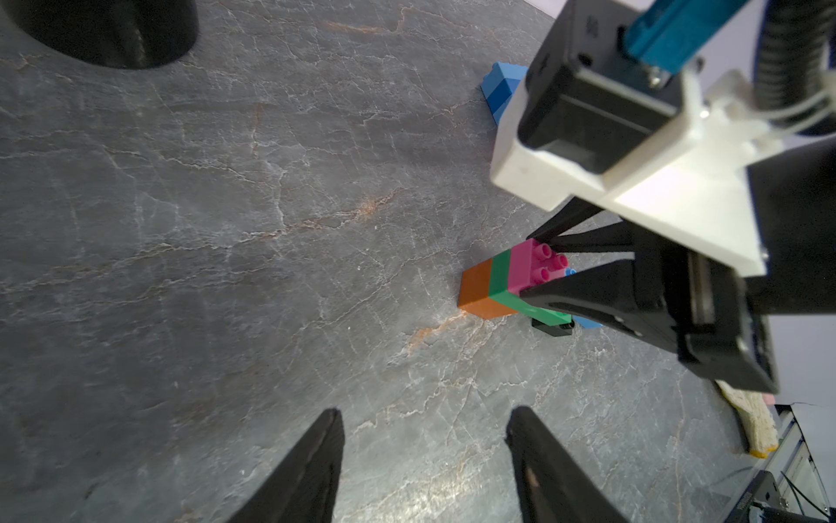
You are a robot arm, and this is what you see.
- Lateral avoidance of the pink brick @ x=538, y=266: which direction should the gripper move?
1: right 2: left
- 2
- The pink brick @ x=538, y=266 needs to end up where the orange brick @ x=474, y=302 is; how far left/right, up/down and forward/back should it go by the camera's axes?
1: right: 3.3 centimetres / up: 2.7 centimetres / forward: 4.0 centimetres 2: left: 3.3 centimetres / up: 2.7 centimetres / forward: 4.0 centimetres 3: left: 3.3 centimetres / down: 2.7 centimetres / forward: 4.0 centimetres 4: right: 3.3 centimetres / down: 2.7 centimetres / forward: 4.0 centimetres
- 3
